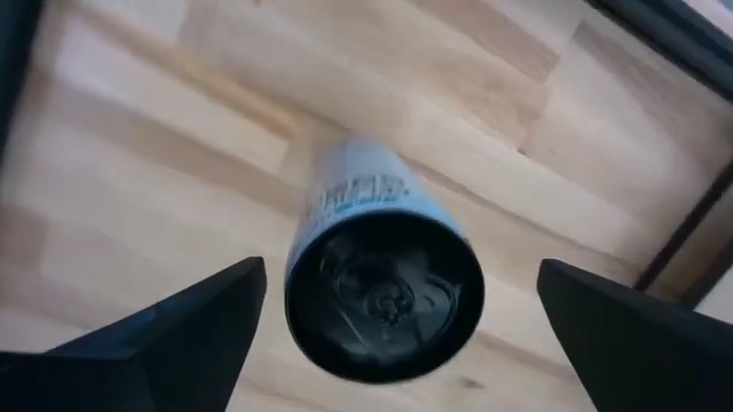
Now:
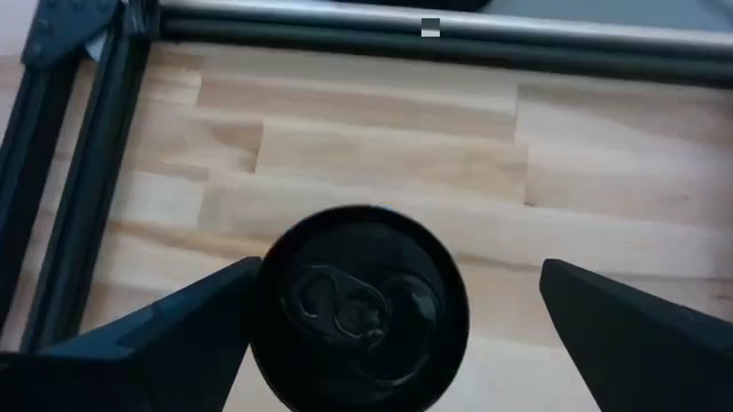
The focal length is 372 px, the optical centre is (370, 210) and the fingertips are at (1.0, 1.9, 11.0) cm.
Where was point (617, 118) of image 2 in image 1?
[638, 97]
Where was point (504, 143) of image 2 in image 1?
[532, 82]
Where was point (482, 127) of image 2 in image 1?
[522, 55]
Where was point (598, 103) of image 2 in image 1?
[632, 74]
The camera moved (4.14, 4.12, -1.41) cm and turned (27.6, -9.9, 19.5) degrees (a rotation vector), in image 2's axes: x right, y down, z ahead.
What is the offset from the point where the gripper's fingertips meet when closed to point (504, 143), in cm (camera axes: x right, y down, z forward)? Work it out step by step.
Same point in image 1: (532, 82)
Lens distortion: small
With the camera's turn undone = (532, 82) rotated by (-27.6, 9.9, -19.5) degrees = (574, 203)
Disparity in x = 574 - 504 = 70 px
Pixels from centre = 574 - 370 = 204 px
Depth = (focal length * move right - pixels from centre * move ahead) / disparity = (372 * 4.14 - 204 * (-1.41)) / 70 = (1540.08 - (-287.64)) / 70 = 1827.72 / 70 = 26.1 cm
Right of the camera = (x - centre x) * depth / focal length = (504 - 370) * 26.1 / 372 = 9.4 cm
Down from the camera = (y - centre y) * depth / focal length = (143 - 210) * 26.1 / 372 = -4.7 cm
From the fingertips = (right, down, depth) - fingertips = (9.4, -4.7, 26.1) - (1.0, 1.9, 11.0) = (8.4, -6.6, 15.1) cm
Between the fingers? no
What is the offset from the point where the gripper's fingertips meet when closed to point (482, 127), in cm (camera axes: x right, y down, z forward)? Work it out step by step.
Same point in image 1: (522, 55)
Lens distortion: small
With the camera's turn undone = (522, 55) rotated by (-27.6, 9.9, -19.5) degrees = (551, 185)
Disparity in x = 551 - 482 = 69 px
Pixels from centre = 551 - 370 = 181 px
Depth = (focal length * move right - pixels from centre * move ahead) / disparity = (372 * 4.14 - 181 * (-1.41)) / 69 = (1540.08 - (-255.21)) / 69 = 1795.29 / 69 = 26.0 cm
Right of the camera = (x - centre x) * depth / focal length = (482 - 370) * 26.0 / 372 = 7.8 cm
Down from the camera = (y - centre y) * depth / focal length = (127 - 210) * 26.0 / 372 = -5.8 cm
From the fingertips = (right, down, depth) - fingertips = (7.8, -5.8, 26.0) - (1.0, 1.9, 11.0) = (6.8, -7.7, 15.0) cm
Between the fingers? no
